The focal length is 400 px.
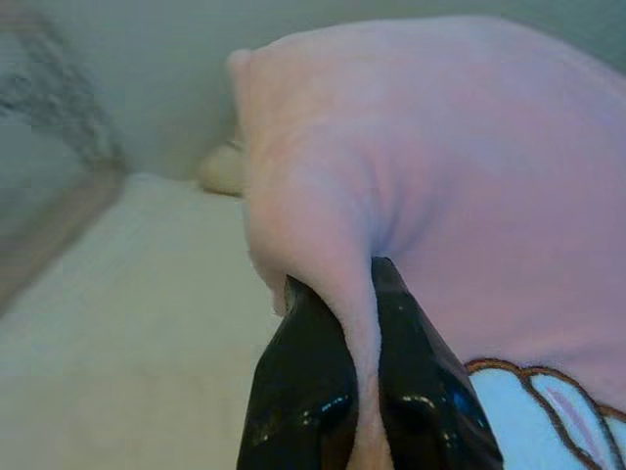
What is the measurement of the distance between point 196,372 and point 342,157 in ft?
1.485

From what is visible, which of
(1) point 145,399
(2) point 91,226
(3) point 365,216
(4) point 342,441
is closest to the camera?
(4) point 342,441

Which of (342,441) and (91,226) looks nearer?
(342,441)

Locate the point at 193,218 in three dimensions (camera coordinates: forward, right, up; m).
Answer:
(0.859, -0.267, 0.041)

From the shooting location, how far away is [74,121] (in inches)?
36.19

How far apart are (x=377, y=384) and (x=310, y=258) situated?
0.078 feet

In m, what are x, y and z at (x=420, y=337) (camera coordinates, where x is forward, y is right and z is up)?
(0.063, 0.016, -0.016)

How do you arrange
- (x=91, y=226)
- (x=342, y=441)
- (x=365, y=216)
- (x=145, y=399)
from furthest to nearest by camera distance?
1. (x=91, y=226)
2. (x=145, y=399)
3. (x=365, y=216)
4. (x=342, y=441)

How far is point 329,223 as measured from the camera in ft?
0.250

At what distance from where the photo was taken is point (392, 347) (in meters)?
0.062

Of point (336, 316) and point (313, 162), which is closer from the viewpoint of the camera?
point (336, 316)

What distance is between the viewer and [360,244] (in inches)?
3.04

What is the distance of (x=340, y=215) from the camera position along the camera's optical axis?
3.15 inches

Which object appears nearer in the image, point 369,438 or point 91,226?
point 369,438

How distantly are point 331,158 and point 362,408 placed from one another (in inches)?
2.38

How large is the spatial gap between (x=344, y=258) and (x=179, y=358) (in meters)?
0.492

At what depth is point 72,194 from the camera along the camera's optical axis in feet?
2.921

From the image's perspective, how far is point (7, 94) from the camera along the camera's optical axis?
2.552ft

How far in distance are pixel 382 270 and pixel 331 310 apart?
16 mm

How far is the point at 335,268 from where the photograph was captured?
0.228 ft

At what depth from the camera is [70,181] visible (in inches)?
35.19

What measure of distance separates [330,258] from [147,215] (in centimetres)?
88.4

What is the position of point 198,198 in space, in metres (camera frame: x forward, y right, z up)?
(0.926, -0.276, 0.092)
